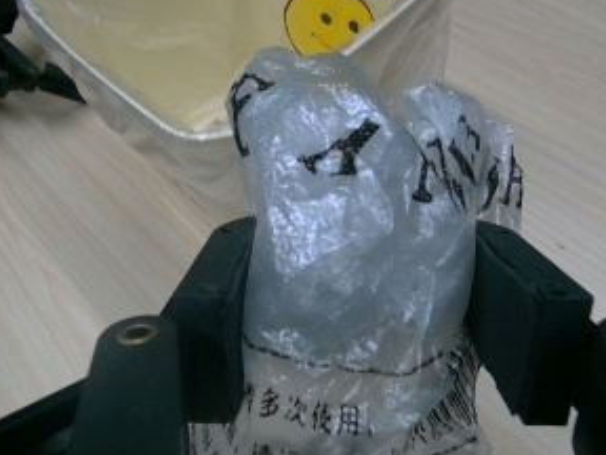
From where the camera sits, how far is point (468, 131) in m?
0.105

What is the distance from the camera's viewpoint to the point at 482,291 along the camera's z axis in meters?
0.086

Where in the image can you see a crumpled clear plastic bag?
[360,230]

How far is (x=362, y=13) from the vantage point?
26.9 centimetres

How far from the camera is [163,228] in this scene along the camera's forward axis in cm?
31.6

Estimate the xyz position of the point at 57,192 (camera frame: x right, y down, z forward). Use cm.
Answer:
(-18.0, -2.6, 34.2)

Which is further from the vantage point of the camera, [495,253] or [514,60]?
[514,60]

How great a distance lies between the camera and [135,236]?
31.5 centimetres

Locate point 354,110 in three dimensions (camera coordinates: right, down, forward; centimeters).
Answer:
(1.0, -2.3, 9.1)

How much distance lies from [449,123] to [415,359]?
0.052m

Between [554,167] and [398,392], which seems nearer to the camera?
[398,392]

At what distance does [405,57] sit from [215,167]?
95mm

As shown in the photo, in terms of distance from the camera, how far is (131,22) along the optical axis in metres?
0.264

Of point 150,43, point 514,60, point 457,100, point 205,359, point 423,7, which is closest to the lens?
point 205,359

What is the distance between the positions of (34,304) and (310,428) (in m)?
0.280

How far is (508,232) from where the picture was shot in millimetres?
92

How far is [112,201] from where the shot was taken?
33.2 centimetres

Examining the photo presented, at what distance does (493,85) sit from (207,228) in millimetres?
238
